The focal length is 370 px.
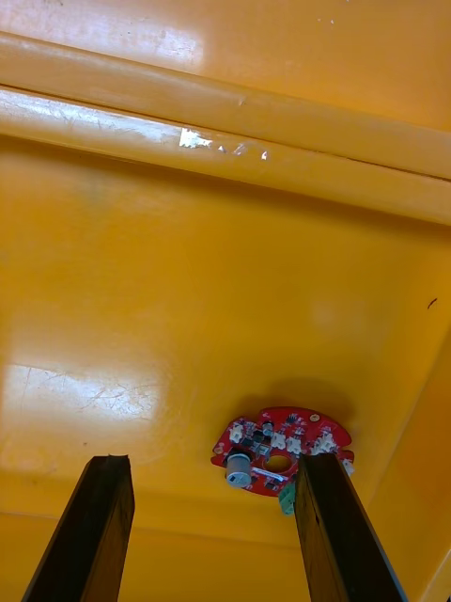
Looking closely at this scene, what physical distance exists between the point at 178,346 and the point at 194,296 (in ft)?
0.112

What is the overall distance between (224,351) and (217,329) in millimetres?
15

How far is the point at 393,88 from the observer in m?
0.181

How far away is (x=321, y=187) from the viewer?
5.31 inches

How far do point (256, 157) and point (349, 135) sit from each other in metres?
0.033

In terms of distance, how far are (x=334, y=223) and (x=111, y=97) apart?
0.131 meters

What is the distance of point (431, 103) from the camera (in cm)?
18.3

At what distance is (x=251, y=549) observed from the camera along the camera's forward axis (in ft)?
0.951

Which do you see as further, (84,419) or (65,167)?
(84,419)

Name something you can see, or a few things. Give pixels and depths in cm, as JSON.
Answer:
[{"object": "board", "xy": [278, 446], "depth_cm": 23.7}]

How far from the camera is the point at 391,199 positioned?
0.448 feet

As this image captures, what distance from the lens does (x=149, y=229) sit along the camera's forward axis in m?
0.202

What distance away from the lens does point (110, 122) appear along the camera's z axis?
126mm

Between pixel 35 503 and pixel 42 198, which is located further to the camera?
pixel 35 503

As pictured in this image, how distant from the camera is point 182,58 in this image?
17.4cm

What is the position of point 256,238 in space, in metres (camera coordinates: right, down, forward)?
(0.022, -0.030, 0.205)

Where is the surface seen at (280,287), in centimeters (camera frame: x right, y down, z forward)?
(3.7, -0.3, 21.6)

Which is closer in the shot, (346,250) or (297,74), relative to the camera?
(297,74)
